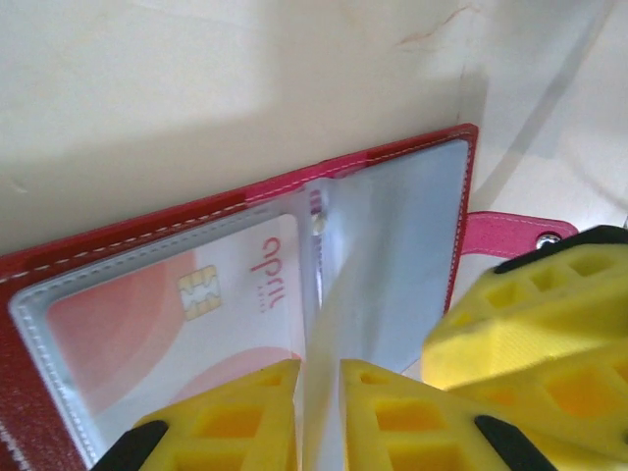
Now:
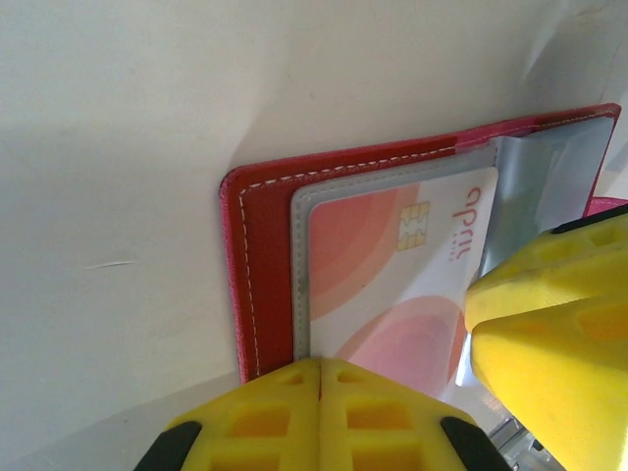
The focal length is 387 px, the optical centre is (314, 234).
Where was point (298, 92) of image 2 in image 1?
[16, 172]
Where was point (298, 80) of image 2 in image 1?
[11, 160]
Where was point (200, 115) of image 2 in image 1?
out of view
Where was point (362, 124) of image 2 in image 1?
[128, 189]
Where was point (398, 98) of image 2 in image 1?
[174, 155]
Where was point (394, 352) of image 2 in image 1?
hidden
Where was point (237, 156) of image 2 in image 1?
out of view
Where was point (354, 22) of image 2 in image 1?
[78, 87]
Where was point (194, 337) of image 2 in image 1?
out of view
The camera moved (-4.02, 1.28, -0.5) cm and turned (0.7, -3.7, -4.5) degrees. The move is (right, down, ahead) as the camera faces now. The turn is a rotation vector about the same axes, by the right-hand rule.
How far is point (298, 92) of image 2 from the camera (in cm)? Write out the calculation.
In image 1: (16, 172)
Lens distortion: small
Corrected for the turn = (16, 172) rotated by (-0.7, 3.7, 4.5) degrees = (60, 158)
Disparity in x = 60 − 298 = -238 px
Pixels from centre = 60 − 314 = -254 px
Depth = (focal length × move right − pixels from centre × move ahead) / disparity = (387 × (-4.02) − (-254) × (-0.5)) / (-238) = (-1555.74 − 127) / (-238) = -1682.74 / (-238) = 7.1 cm
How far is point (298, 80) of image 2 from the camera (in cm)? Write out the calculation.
In image 1: (11, 160)
Lens distortion: small
Corrected for the turn = (11, 160) rotated by (-0.7, 3.7, 4.5) degrees = (56, 147)
Disparity in x = 56 − 298 = -242 px
Pixels from centre = 56 − 314 = -258 px
Depth = (focal length × move right − pixels from centre × move ahead) / disparity = (387 × (-4.02) − (-258) × (-0.5)) / (-242) = (-1555.74 − 129) / (-242) = -1684.74 / (-242) = 7.0 cm
